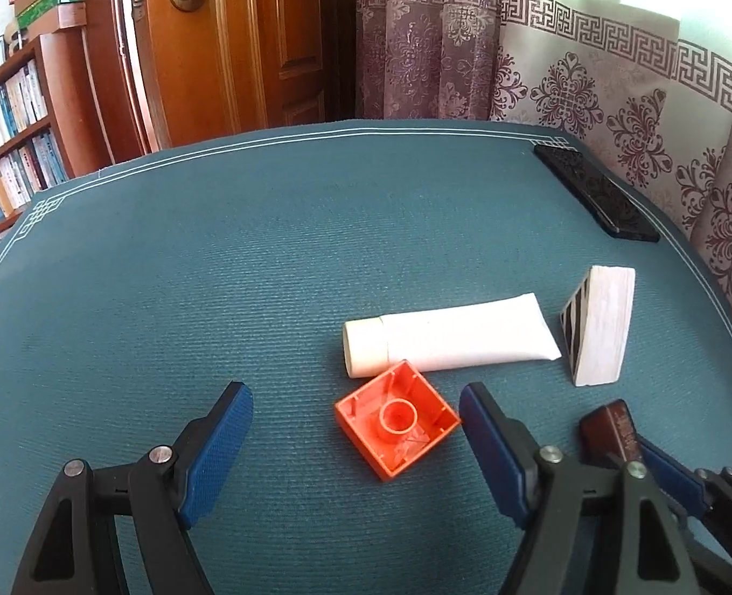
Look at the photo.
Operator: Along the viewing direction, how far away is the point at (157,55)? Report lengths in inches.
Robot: 10.1in.
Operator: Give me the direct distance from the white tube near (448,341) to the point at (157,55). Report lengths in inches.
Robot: 17.3in.
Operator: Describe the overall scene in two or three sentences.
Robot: A few small objects, including a plastic toy brick, a squeeze tube and a wedge-shaped block, rest on a dark teal surface with a pale decorative border. Black gripper fingers with blue pads reach in from the bottom of the view. Behind the surface are a bookshelf, a wooden door and patterned curtains.
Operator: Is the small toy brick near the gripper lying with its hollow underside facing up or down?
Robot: Facing up
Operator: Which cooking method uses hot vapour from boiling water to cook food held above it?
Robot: Steaming
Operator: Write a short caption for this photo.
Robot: Robot gripper fingers hover near small objects on a teal tabletop in a home.
